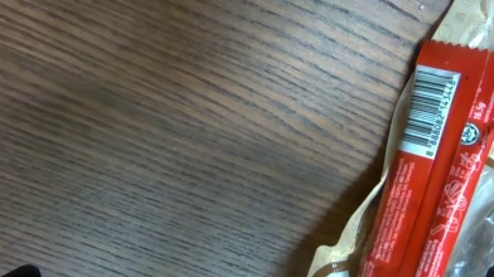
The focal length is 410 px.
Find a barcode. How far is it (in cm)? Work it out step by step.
Position in the image: (436, 81)
Opposite edges: (415, 154), (439, 69)
Apparent size = sqrt((439 - 415)**2 + (154 - 69)**2) = 88 px
Real size ~ 3.2 cm
Depth = focal length * real size / apparent size = 410 * 3.2 / 88 = 14.9 cm
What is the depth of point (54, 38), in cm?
15.0
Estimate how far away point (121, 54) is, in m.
0.153
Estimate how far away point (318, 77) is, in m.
0.159
